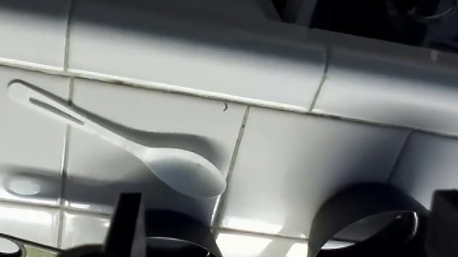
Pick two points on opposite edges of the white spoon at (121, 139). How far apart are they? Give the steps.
True size: about 15.4 cm
Endpoints: (9, 83), (223, 190)
Apparent size = sqrt((223 - 9)^2 + (190 - 83)^2) = 239 px
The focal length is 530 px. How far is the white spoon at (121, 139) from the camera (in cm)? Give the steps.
Depth = focal length * true size / apparent size = 530 * 15.4 / 239 = 34.2 cm
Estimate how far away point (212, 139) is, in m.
0.35
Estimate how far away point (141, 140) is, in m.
0.35
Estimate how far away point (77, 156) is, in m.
0.35
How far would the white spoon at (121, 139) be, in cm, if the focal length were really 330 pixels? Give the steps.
Depth = focal length * true size / apparent size = 330 * 15.4 / 239 = 21.3 cm
